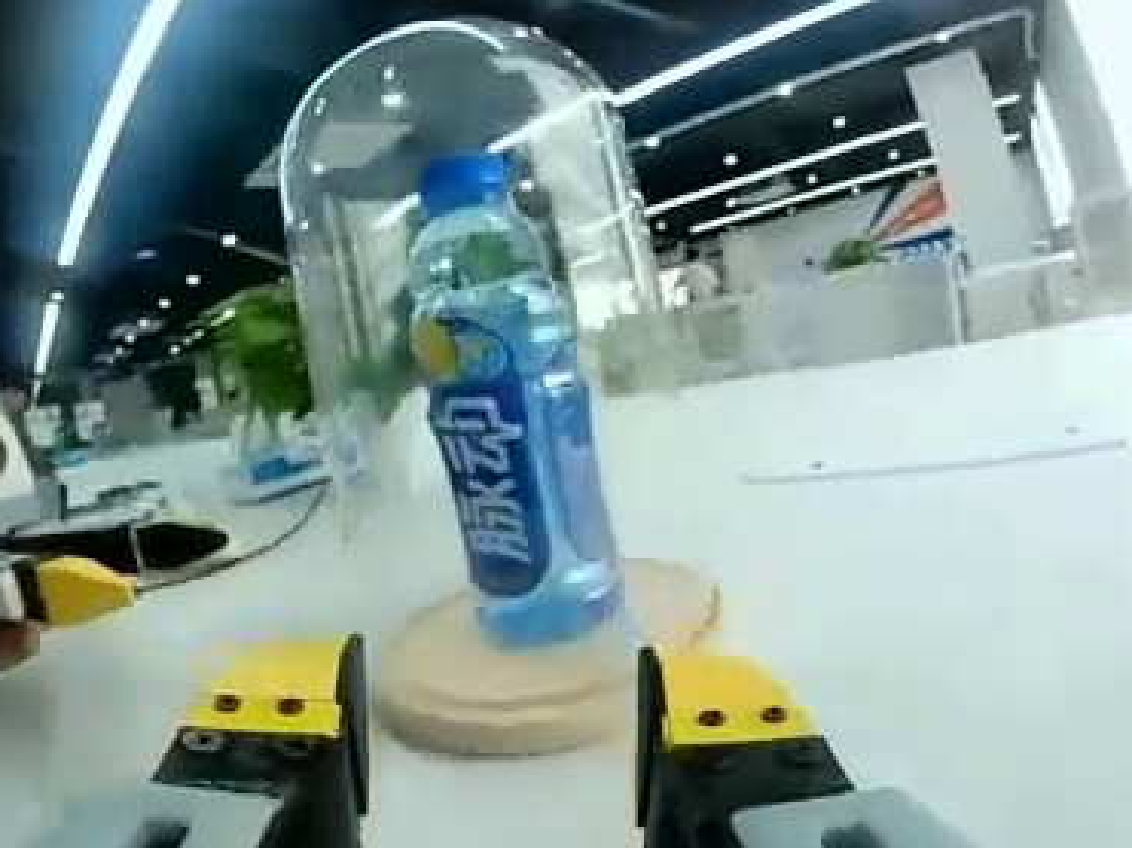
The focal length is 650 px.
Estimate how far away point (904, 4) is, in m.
3.367
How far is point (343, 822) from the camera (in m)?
0.061
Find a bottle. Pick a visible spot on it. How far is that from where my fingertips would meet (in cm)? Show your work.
Where the fingertips would meet: at (559, 596), depth ≈ 12.8 cm
Bottle: at (495, 346), depth ≈ 24.3 cm
Forward = object depth − fingertip depth = 24.3 − 12.8 = 11.5 cm
Right of the fingertips ≈ -1.5 cm
Down from the fingertips ≈ -5.0 cm
Straight-line distance = √(forward² + right² + down²) = √(11.5² + (-1.5)² + (-5.0)²) = 12.6 cm
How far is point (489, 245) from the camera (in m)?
0.253
